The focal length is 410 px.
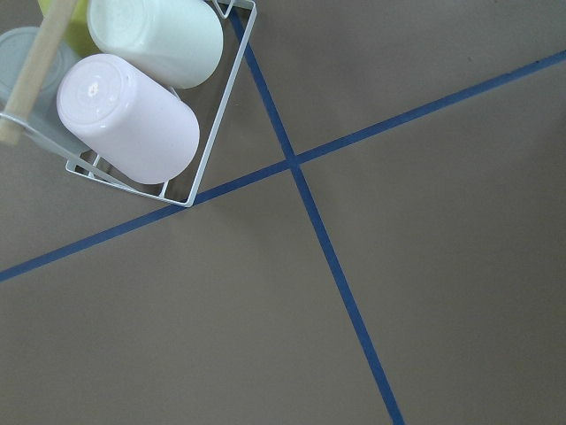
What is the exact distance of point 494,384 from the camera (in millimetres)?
362

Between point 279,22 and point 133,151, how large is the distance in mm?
244

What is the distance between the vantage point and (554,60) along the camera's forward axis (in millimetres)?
409

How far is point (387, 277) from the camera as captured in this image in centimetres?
38.5

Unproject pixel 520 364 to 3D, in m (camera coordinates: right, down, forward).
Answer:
(0.210, 0.132, 0.363)

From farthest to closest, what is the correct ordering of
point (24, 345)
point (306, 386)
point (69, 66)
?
point (24, 345)
point (306, 386)
point (69, 66)

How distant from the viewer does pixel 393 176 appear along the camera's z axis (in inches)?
15.78

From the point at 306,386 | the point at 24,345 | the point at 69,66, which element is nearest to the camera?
the point at 69,66

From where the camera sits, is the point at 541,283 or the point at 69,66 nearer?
the point at 69,66

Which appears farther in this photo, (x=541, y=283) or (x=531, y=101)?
(x=531, y=101)

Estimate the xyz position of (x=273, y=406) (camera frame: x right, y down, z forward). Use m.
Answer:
(-0.009, 0.173, 0.372)

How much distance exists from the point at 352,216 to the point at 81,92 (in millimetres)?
250

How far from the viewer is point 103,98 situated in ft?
0.851

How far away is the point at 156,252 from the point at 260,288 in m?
0.109

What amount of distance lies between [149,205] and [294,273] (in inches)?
6.35

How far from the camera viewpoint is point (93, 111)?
0.849ft

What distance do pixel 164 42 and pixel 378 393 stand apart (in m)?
0.336

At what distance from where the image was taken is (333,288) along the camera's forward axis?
38.6cm

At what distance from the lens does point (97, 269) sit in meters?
0.406

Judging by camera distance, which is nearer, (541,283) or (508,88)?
(541,283)

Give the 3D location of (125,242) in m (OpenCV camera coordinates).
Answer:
(-0.157, 0.027, 0.409)

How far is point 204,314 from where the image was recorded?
39.1 centimetres

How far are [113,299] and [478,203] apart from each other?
36.2 cm
